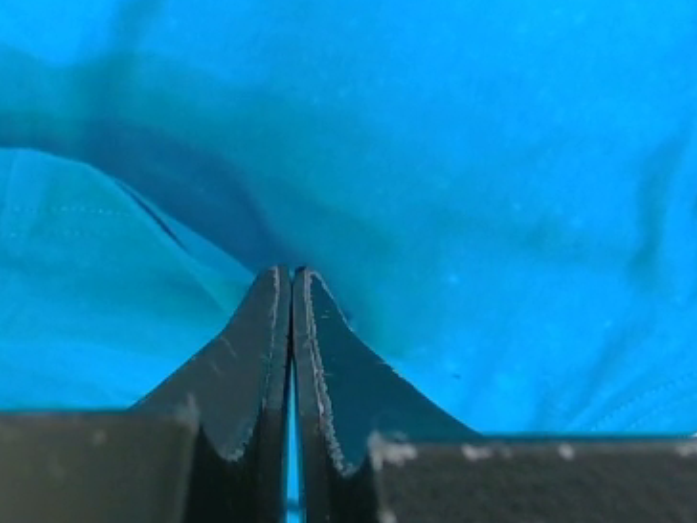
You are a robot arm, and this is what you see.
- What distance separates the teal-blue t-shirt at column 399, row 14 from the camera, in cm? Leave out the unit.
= 18.0
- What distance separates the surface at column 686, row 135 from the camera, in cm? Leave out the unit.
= 18.5
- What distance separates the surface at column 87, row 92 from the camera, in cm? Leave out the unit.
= 19.7
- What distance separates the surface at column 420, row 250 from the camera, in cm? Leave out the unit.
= 20.6
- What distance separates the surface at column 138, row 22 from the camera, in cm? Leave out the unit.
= 18.7
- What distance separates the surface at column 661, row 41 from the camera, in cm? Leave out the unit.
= 17.6
